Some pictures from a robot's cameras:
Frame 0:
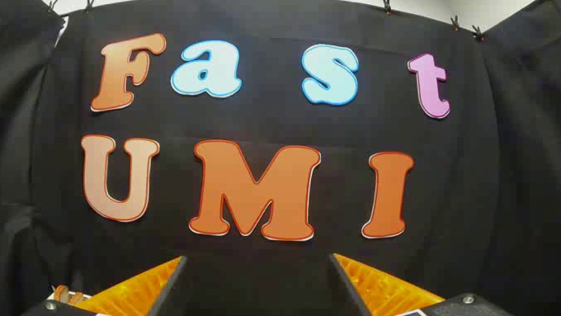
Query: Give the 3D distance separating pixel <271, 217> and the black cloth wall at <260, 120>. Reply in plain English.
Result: Straight-line distance, pixel <271, 217> to the black cloth wall at <260, 120>: 32.1 centimetres.
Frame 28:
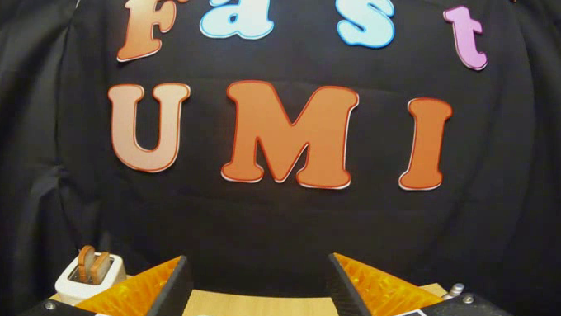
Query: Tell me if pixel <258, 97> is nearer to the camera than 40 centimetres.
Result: nope
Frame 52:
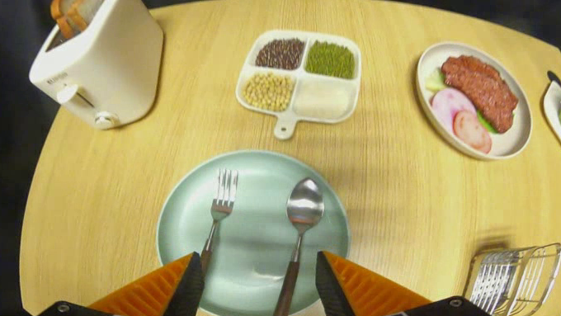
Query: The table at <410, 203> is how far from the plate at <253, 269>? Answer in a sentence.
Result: The plate at <253, 269> and the table at <410, 203> sit about 19.8 centimetres from each other.
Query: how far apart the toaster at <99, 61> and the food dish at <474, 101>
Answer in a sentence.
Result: A string stretched from the toaster at <99, 61> to the food dish at <474, 101> would measure 48.5 centimetres.
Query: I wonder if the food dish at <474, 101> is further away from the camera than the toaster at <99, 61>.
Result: yep
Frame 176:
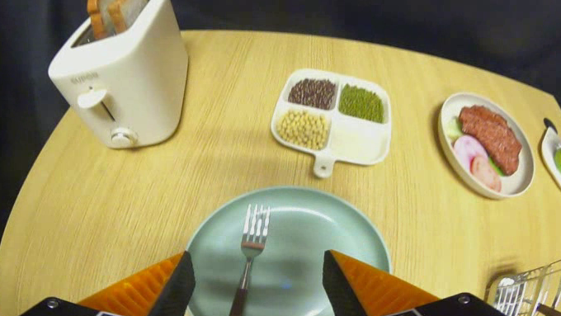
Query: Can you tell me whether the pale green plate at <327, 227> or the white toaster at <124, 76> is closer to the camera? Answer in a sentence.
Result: Between the white toaster at <124, 76> and the pale green plate at <327, 227>, the nearer to the camera turns out to be the white toaster.
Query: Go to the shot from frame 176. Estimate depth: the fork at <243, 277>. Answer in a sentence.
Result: The camera sees the fork at <243, 277> at a depth of 24.2 centimetres.
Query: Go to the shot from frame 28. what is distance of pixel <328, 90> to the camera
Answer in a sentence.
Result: Along the camera's viewing axis, pixel <328, 90> is 70.9 centimetres out.
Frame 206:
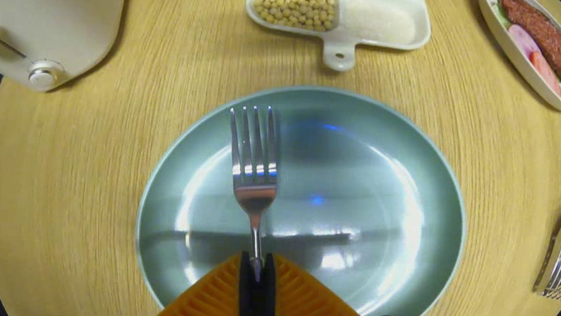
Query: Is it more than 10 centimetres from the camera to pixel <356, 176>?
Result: yep
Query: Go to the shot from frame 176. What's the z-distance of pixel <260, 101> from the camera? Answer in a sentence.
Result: The range from the camera to pixel <260, 101> is 40.3 centimetres.
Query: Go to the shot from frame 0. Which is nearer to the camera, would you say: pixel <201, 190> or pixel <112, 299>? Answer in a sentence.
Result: Of pixel <201, 190> and pixel <112, 299>, the camera is closer to pixel <112, 299>.
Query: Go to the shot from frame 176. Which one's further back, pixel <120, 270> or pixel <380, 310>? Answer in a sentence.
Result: Between pixel <120, 270> and pixel <380, 310>, the one lying at greater depth is pixel <120, 270>.
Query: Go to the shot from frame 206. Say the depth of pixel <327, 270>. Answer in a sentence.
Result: The camera sees pixel <327, 270> at a depth of 16.9 centimetres.
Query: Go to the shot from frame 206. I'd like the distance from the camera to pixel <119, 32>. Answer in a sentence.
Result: Pixel <119, 32> is at a depth of 22.0 centimetres.
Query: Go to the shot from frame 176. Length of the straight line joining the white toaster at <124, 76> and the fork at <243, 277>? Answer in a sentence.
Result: In the real scene, the white toaster at <124, 76> and the fork at <243, 277> are separated by 26.2 centimetres, point to point.
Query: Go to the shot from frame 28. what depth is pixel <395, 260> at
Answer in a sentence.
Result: Pixel <395, 260> appears at a camera distance of 75.5 centimetres.
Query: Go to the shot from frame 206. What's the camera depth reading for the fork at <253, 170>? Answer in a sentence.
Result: From where the picture was taken, the fork at <253, 170> is about 16.2 centimetres away.
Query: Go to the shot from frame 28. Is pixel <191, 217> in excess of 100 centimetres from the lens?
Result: nope
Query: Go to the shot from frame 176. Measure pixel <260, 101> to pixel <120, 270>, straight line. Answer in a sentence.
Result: From pixel <260, 101> to pixel <120, 270> it is 33.3 centimetres.
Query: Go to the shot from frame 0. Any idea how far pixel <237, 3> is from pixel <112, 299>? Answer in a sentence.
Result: In the real scene, pixel <237, 3> and pixel <112, 299> are separated by 106.2 centimetres, point to point.
